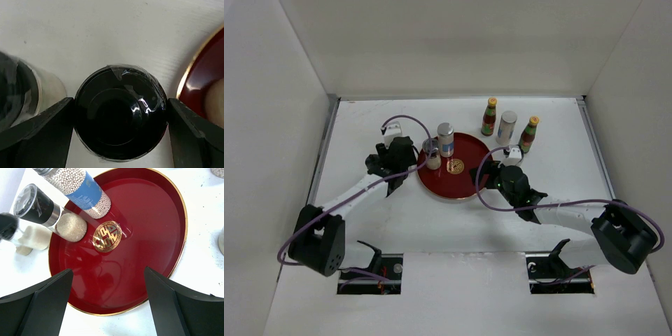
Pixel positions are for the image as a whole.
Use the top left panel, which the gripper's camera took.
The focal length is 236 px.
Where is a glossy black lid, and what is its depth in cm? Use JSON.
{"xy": [121, 112], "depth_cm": 12.5}
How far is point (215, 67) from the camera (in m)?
0.267
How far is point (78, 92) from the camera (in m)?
0.138
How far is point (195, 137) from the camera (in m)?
0.087
